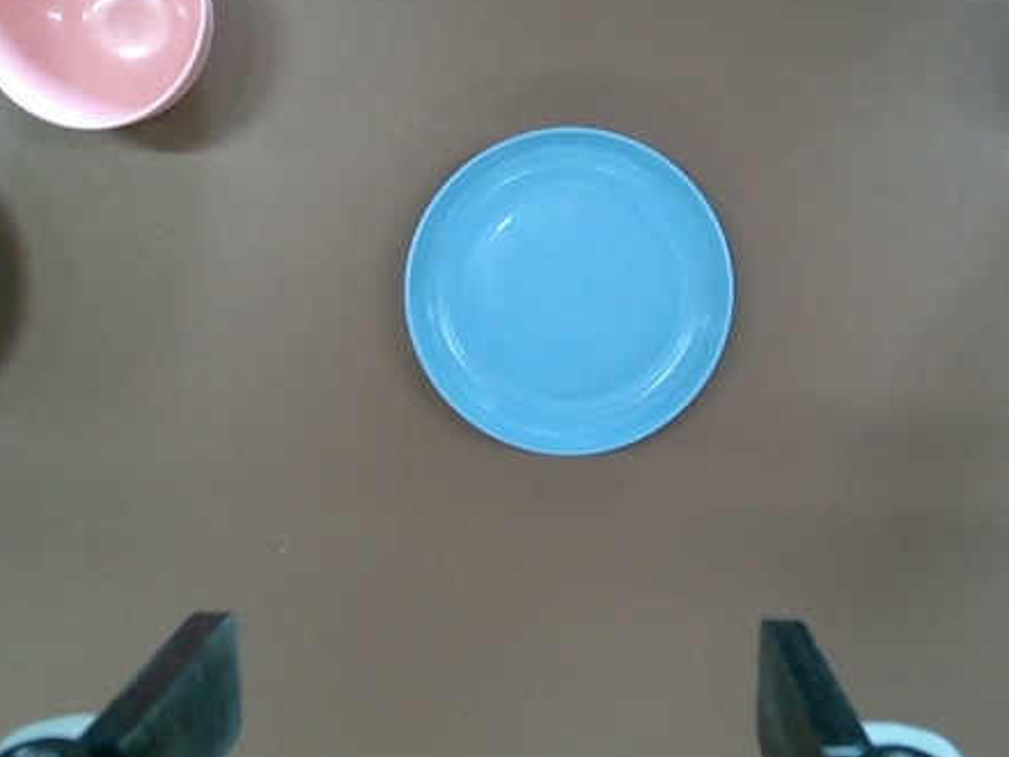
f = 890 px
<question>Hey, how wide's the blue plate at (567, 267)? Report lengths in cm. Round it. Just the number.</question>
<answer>20</answer>
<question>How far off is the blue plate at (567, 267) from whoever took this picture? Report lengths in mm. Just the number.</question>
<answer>557</answer>
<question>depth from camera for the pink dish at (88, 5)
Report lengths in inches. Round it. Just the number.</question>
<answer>21</answer>
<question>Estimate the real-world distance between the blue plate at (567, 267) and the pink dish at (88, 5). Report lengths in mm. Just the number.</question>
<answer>329</answer>
